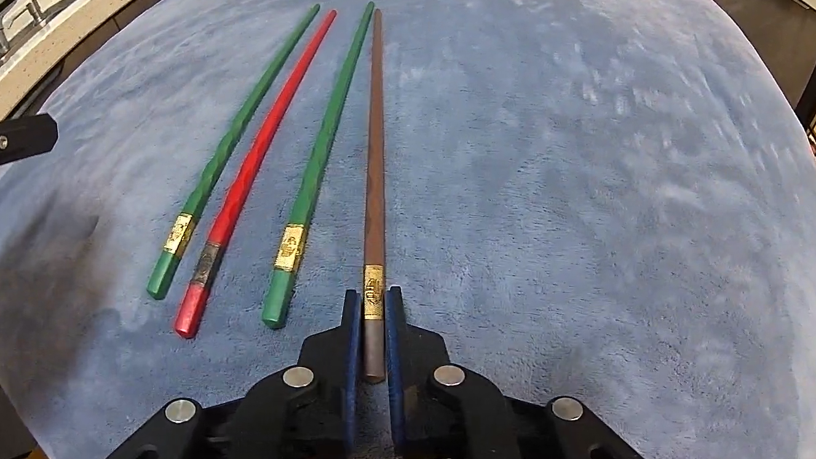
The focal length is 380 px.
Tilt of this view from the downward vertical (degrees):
32 deg
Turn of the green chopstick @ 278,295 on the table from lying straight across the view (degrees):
81 deg
